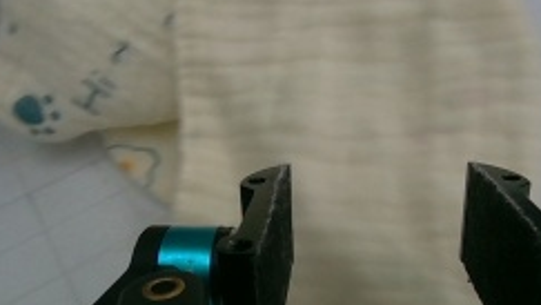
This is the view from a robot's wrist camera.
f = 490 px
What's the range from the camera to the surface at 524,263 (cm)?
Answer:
That's 6.9 cm.
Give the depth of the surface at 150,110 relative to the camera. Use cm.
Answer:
It's 19.1 cm away.
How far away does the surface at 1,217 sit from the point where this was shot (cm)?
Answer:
Looks like 17.9 cm.
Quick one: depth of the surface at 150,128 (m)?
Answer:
Depth: 0.201 m.
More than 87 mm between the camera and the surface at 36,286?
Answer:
yes
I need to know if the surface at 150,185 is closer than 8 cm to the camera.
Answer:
no
